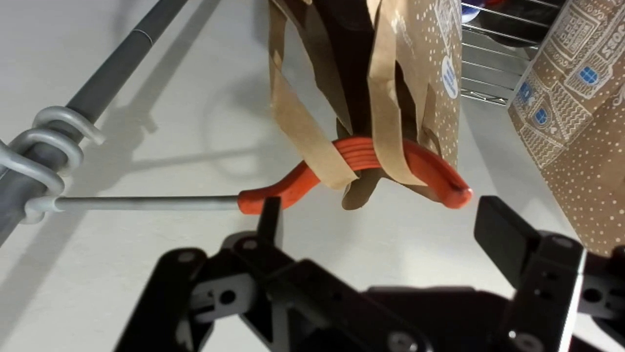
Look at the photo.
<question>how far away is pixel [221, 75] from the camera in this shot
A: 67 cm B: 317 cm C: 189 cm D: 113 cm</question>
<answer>A</answer>
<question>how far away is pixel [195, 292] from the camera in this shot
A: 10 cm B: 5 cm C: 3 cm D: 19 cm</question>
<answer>A</answer>
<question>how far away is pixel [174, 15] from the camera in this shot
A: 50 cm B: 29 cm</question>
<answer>A</answer>
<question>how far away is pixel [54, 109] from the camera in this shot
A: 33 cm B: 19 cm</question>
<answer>A</answer>
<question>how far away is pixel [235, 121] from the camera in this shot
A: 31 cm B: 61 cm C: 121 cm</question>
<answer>B</answer>
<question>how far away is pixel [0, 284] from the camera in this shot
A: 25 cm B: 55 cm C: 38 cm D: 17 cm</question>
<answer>C</answer>
